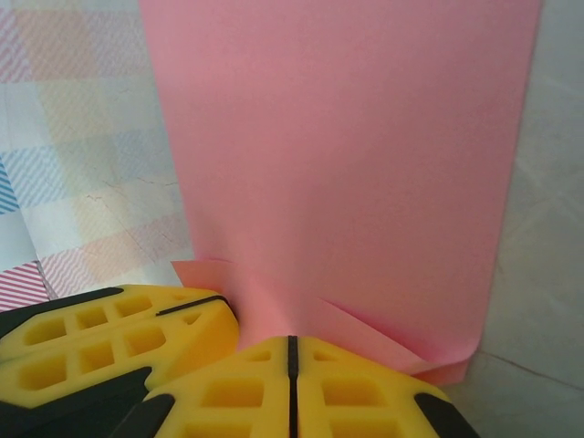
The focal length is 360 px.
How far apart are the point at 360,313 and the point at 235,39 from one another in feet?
0.225

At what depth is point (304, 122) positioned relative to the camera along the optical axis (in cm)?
7.5

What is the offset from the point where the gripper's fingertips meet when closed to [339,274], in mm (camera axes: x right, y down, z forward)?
(10, -23, -11)

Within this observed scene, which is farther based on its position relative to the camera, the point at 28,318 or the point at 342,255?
the point at 28,318

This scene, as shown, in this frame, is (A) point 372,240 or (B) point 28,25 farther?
(B) point 28,25

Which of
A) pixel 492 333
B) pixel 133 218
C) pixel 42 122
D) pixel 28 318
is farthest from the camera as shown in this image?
pixel 42 122

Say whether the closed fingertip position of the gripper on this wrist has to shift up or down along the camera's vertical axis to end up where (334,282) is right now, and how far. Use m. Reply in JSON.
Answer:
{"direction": "up", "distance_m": 0.020}

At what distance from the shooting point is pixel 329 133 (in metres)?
0.071

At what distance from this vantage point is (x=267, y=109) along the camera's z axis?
81mm

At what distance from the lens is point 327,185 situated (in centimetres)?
7.6

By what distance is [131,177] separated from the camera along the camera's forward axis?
0.154 m

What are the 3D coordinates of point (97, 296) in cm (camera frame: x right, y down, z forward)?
(-6.3, 2.5, 11.8)

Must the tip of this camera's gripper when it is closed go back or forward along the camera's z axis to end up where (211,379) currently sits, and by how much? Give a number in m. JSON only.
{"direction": "back", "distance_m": 0.025}

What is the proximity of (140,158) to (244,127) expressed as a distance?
0.070 meters

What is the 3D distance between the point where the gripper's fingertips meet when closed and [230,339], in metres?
0.033

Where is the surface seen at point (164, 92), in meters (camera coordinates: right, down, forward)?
(-0.038, -0.040, 0.111)

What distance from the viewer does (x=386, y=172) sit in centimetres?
6.5

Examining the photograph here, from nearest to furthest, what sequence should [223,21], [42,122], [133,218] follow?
[223,21]
[133,218]
[42,122]

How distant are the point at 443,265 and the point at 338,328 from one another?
34 millimetres

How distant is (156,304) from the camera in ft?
0.375

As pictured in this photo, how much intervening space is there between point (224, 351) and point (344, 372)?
2.22 inches

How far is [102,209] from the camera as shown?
0.661 ft

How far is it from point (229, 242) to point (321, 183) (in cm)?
4.6

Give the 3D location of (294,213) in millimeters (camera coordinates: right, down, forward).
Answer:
(2, -2, 87)

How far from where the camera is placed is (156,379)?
0.086 metres

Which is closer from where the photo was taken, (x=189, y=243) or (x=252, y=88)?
(x=252, y=88)

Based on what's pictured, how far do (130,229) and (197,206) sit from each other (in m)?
0.076
